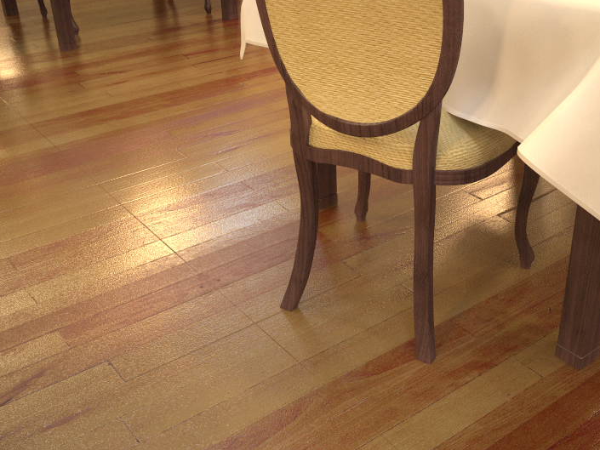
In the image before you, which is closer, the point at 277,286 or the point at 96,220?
the point at 277,286

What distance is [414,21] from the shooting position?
1.28 m

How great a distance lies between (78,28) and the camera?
13.2 feet

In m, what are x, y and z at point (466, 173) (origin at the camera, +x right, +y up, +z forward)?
(0.33, 0.10, 1.46)

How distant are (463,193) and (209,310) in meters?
0.89

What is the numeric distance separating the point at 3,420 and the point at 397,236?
3.48 feet

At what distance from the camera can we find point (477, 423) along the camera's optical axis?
1436 mm

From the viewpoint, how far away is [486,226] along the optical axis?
2.09 m

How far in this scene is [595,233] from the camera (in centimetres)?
140

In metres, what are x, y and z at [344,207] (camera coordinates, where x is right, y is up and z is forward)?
(0.13, 0.05, 2.23)

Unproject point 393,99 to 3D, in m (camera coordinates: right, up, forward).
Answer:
(0.17, 0.23, 1.39)

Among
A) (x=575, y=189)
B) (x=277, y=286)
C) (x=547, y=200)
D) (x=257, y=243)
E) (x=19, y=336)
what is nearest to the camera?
(x=575, y=189)

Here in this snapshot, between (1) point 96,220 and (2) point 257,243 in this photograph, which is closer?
(2) point 257,243

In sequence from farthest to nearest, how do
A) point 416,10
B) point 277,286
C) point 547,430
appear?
point 277,286
point 547,430
point 416,10

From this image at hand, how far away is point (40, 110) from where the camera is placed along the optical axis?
3.05 m

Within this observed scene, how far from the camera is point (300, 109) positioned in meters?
1.55

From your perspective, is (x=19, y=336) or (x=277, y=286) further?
(x=277, y=286)

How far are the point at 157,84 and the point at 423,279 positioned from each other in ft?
6.73

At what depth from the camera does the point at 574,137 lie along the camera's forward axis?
1.14m

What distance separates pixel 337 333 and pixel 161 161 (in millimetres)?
1121

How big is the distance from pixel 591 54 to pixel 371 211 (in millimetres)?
1037

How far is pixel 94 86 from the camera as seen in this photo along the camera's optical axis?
3.28 meters

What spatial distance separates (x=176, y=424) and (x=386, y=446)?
1.34ft
